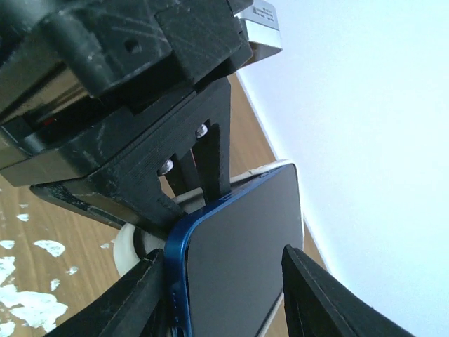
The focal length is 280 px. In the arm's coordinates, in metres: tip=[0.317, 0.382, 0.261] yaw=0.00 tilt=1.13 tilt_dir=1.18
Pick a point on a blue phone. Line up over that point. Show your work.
Blue phone: pixel (223, 253)
Going straight down, the gripper lands at: (66, 307)
Error right in the picture ≈ 0.003 m
Error up in the picture ≈ 0.006 m
Picture right, in the arm's axes = (cos(yaw), sin(yaw)) = (cos(0.00), sin(0.00)) = (1.000, 0.000)
Picture up, in the arm's axes = (-sin(yaw), cos(yaw)) = (0.000, 1.000)
Move = error right × picture right + error up × picture up = 0.003 × (1.000, 0.000) + 0.006 × (0.000, 1.000) = (0.003, 0.006) m
New position = tip + move = (0.317, 0.382) + (0.003, 0.006) = (0.320, 0.388) m
Distance to move = √(0.003² + 0.006²) = 0.007 m
Lined up before moving (within 0.02 m)? 0.007 < 0.02, so yes
